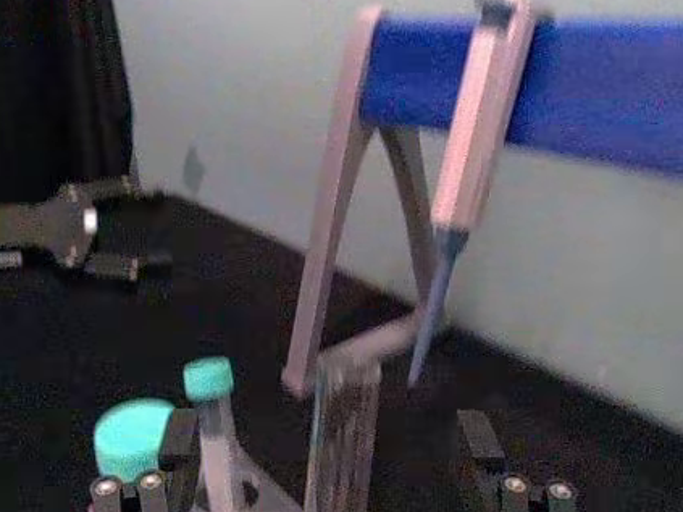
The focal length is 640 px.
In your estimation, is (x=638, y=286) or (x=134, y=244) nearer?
(x=638, y=286)

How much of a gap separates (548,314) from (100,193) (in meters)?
0.36

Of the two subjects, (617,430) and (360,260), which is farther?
(360,260)

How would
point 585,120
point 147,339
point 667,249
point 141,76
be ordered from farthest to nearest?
point 141,76
point 147,339
point 667,249
point 585,120

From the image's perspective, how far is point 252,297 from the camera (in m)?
0.64

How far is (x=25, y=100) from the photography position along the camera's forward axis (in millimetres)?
966

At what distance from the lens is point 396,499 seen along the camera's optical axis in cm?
38.8

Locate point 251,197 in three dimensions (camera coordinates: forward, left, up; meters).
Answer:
(0.817, 0.118, 0.076)

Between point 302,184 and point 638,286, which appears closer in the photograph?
point 638,286

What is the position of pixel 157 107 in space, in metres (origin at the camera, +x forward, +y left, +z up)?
(0.952, 0.284, 0.229)

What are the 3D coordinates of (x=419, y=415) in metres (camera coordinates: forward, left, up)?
(0.463, -0.054, -0.113)

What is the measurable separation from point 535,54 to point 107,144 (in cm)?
85.6

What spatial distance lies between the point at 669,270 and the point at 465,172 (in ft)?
0.62

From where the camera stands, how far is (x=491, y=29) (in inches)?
12.49

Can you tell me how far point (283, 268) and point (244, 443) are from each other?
292 mm

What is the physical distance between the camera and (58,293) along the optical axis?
65.0cm

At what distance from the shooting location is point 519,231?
1.676 feet

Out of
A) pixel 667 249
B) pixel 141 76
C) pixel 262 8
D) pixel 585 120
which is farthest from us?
pixel 141 76

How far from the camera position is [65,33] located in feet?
3.13

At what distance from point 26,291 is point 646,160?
0.60 meters

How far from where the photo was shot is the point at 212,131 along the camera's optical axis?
84.4cm

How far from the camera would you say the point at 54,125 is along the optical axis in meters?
1.01

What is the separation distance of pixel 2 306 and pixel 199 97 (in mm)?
378
